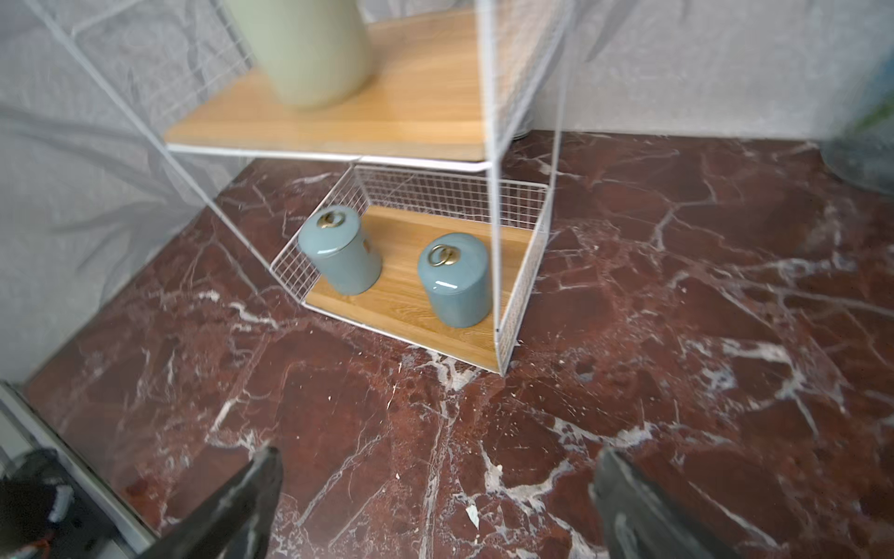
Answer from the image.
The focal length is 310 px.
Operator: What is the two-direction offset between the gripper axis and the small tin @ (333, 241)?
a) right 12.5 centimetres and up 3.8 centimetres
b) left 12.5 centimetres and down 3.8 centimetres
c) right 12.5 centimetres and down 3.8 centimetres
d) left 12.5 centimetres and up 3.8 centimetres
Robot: b
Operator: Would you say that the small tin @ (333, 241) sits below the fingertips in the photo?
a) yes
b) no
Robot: b
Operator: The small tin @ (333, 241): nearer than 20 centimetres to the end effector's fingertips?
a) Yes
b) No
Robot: b
